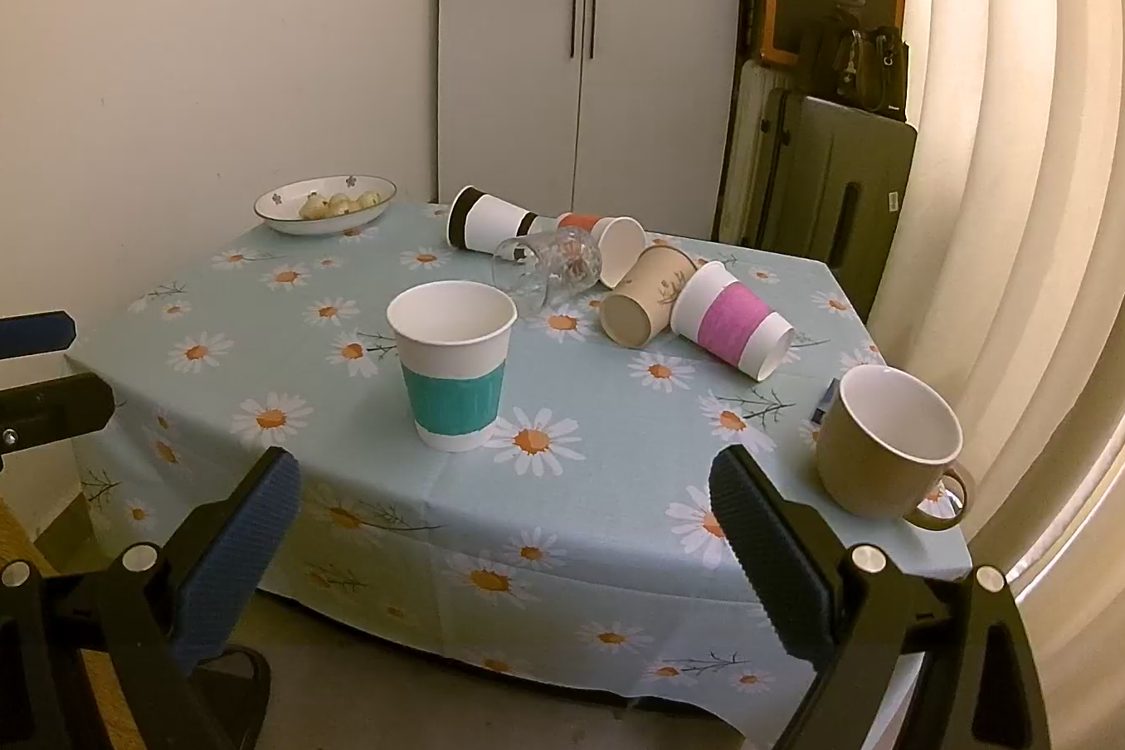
Held up as a printed transparency and seen from its printed side, which side of the pink-banded cup at pixel (732, 323) would the black-and-white cup at pixel (493, 217) be on, left or right?
Answer: Left
If a tool must reach the pink-banded cup at pixel (732, 323) from the side not facing the teal-banded paper cup at pixel (453, 375), is that right or left, from the camera's view?
Answer: Right
Sliding a ruler held flat across the picture from its bottom edge upward, which of the teal-banded paper cup at pixel (453, 375) or the black-and-white cup at pixel (493, 217) does the ruler reach first?
Answer: The teal-banded paper cup
Cutting the photo along a vertical line between the teal-banded paper cup at pixel (453, 375) and the tan cup at pixel (644, 293), which half, left or right, would the teal-banded paper cup at pixel (453, 375) end up in?
Answer: Left
